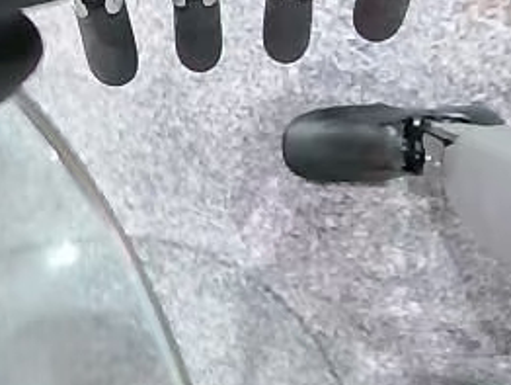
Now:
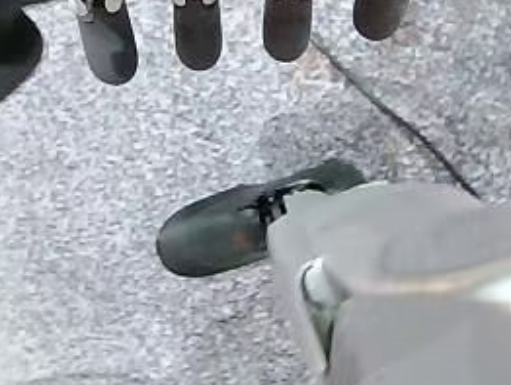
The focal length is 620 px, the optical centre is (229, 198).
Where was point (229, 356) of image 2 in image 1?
[318, 264]
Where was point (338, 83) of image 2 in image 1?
[506, 24]
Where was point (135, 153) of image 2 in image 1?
hidden
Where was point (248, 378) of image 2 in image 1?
[330, 289]
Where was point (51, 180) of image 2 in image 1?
hidden
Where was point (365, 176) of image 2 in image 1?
[504, 125]
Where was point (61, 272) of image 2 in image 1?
[179, 140]
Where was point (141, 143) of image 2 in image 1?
hidden
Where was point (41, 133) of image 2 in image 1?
hidden
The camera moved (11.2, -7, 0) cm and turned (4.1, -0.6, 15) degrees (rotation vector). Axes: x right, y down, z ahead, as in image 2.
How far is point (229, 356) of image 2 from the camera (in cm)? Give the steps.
Same point in image 1: (318, 264)
Lens distortion: small
With the camera's turn undone = (318, 264) rotated by (-4.1, 0.6, -15) degrees = (345, 282)
Shift in x = 345 − 229 = 116 px
Pixels from centre = 345 − 229 = 116 px
Depth = (focal length × move right − pixels from centre × move ahead) / shift = (620 × 11.2 − 116 × 0) / 116 = (6944 − 0) / 116 = 6944 / 116 = 59.9 cm
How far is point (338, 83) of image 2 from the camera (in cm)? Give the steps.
Same point in image 1: (506, 24)
Lens distortion: small
With the camera's turn undone = (506, 24) rotated by (-4.1, 0.6, -15) degrees = (460, 5)
Shift in x = 460 − 338 = 122 px
Pixels from centre = 460 − 229 = 231 px
Depth = (focal length × move right − pixels from centre × move ahead) / shift = (620 × 11.2 − 231 × 0) / 122 = (6944 − 0) / 122 = 6944 / 122 = 56.9 cm
